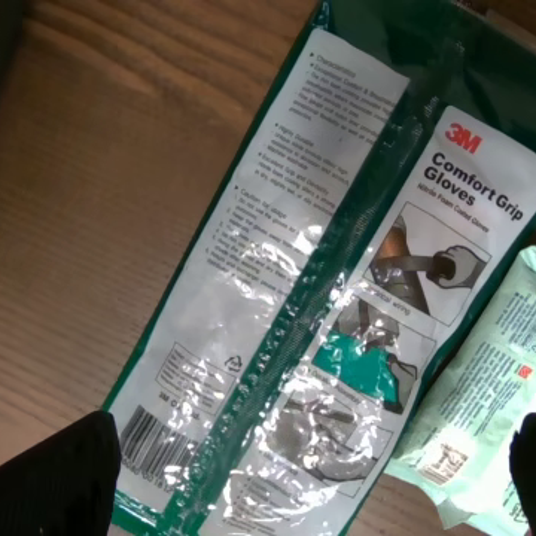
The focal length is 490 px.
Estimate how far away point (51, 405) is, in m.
0.251
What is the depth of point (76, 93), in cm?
23.1
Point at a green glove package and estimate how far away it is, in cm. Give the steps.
Location: (419, 139)
Endpoints: (207, 213), (444, 359)
Size in the image = √((444 − 207)² + (359 − 213)²) = 278 px
Real size ≈ 12.9 cm
Distance = focal length × real size ÷ size in the image = 490 × 12.9 ÷ 278 = 22.7 cm
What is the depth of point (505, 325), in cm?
21.5
